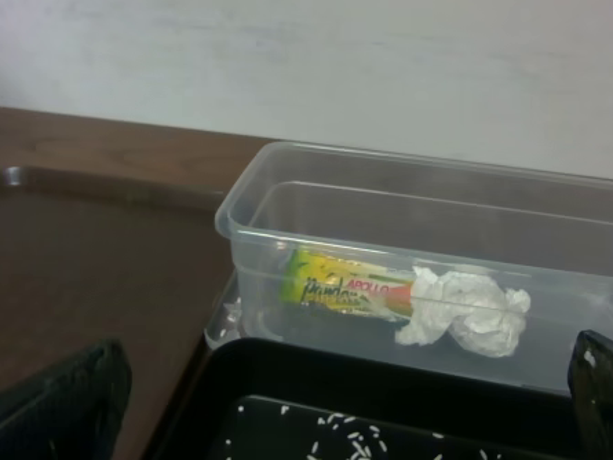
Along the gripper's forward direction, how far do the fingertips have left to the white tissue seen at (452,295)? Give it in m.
0.143
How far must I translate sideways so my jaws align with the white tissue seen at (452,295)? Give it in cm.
6.4 right
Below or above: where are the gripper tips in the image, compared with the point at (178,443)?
above
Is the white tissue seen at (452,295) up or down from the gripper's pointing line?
down
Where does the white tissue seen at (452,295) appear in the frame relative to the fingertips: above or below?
above
